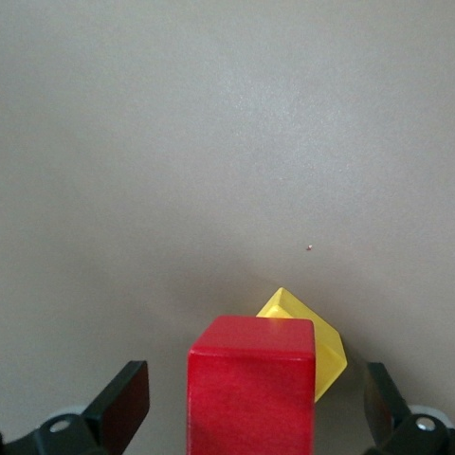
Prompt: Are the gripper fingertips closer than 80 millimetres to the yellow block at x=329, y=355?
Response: Yes

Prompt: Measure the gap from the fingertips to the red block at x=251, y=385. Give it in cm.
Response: 2.7 centimetres

